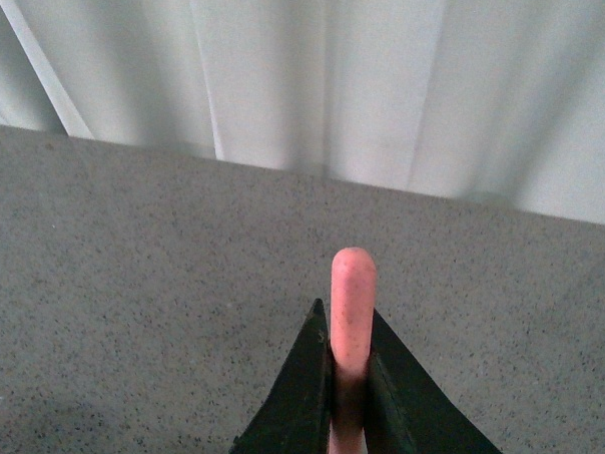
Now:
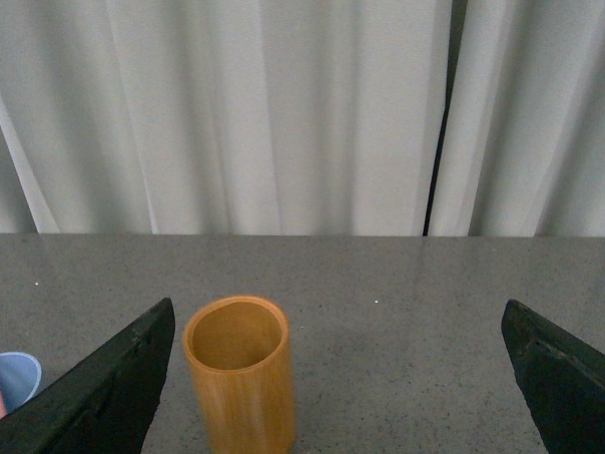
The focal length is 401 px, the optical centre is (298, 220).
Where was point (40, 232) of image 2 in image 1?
[70, 135]
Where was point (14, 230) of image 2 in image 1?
[37, 127]
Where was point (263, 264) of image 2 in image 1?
[380, 249]
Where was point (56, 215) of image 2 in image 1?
[86, 118]
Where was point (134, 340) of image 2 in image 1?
on the gripper
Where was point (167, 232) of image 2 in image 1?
[237, 161]
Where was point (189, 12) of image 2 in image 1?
out of view
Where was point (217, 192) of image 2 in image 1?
[317, 111]
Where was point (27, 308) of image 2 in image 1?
[37, 272]
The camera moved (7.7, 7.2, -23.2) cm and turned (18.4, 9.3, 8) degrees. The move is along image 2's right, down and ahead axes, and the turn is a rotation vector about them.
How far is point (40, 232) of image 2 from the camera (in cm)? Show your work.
Same point in image 1: (70, 135)
Lens distortion: small
Without the rotation = (70, 135) rotated by (-18.4, -9.3, -8) degrees = (-26, 304)
Shift in y = 304 - 232 = 72 px
Pixels from centre = 304 - 220 = 84 px
Depth = (focal length * move down - pixels from centre * move ahead) / shift = (401 * 7.2 - 84 * (-23.2)) / 72 = (2887.2 - (-1948.8)) / 72 = 4836 / 72 = 67.2 cm
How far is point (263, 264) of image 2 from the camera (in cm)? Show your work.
Same point in image 1: (380, 249)
Lens distortion: small
Without the rotation = (380, 249) rotated by (-18.4, -9.3, -8) degrees = (330, 376)
Shift in y = 376 - 264 = 112 px
Pixels from centre = 376 - 220 = 156 px
Depth = (focal length * move down - pixels from centre * move ahead) / shift = (401 * 7.2 - 156 * (-23.2)) / 112 = (2887.2 - (-3619.2)) / 112 = 6506.4 / 112 = 58.1 cm
